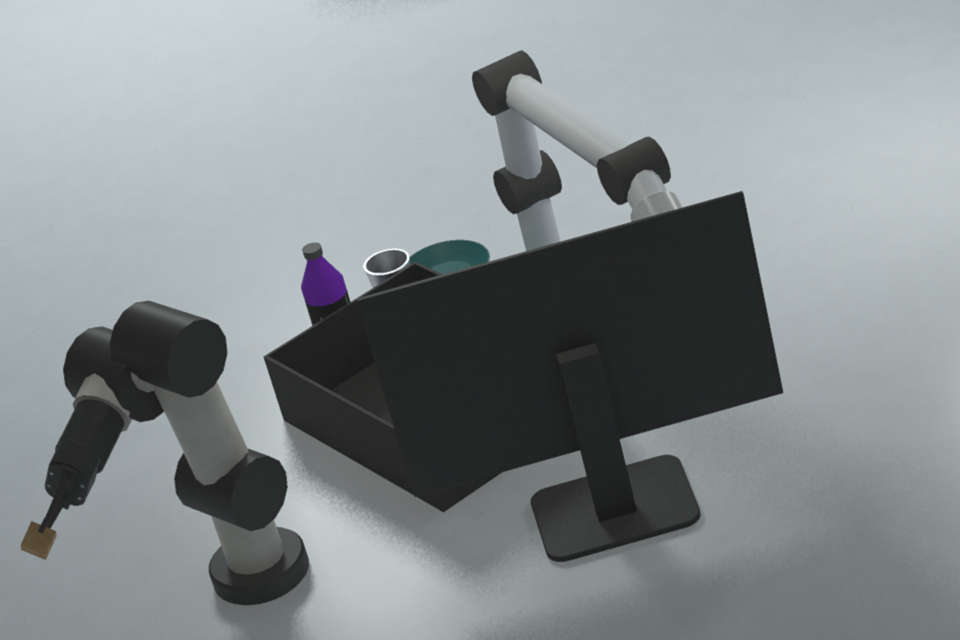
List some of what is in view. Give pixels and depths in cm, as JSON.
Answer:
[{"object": "monitor", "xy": [579, 366], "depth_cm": 371.8}]

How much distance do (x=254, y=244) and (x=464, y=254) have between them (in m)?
0.410

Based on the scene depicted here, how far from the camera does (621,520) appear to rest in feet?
12.618

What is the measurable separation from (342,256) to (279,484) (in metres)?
0.855

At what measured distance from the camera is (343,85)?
202.62 inches

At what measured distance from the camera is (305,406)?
13.668 feet

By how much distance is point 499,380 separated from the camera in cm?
374.0

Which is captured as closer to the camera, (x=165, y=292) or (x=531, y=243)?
(x=531, y=243)

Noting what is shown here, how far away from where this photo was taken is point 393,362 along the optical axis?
369.9cm

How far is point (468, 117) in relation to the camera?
4.936m

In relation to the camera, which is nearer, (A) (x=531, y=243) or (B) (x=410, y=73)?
(A) (x=531, y=243)

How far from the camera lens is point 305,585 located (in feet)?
12.794

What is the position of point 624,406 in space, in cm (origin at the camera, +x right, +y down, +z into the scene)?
(19.7, 11.8, 379.4)

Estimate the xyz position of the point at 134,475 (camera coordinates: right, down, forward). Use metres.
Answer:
(-0.523, 0.235, 4.225)

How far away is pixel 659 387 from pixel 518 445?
20.7 centimetres

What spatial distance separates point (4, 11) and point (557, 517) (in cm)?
235.8

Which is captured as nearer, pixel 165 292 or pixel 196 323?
pixel 196 323

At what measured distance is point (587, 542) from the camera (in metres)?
3.822
